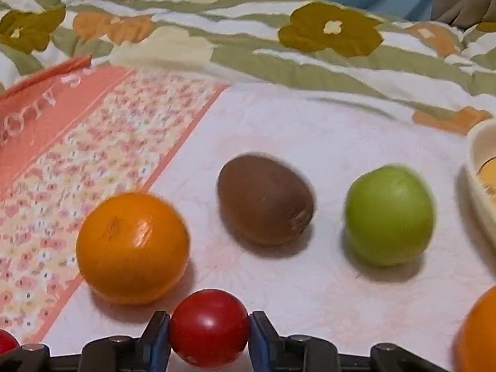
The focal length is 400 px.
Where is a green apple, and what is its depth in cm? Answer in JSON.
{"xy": [390, 220], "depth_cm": 18.3}
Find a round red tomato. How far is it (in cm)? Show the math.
Pixel: (210, 328)
Opposite edges: (209, 289), (209, 368)
Size in the image = 368 − 289 = 79 px
Real size ≈ 2.8 cm
Depth = focal length × real size ÷ size in the image = 400 × 2.8 ÷ 79 = 14.2 cm
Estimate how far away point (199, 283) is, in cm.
21.0
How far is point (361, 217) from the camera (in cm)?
19.3
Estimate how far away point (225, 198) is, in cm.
22.3
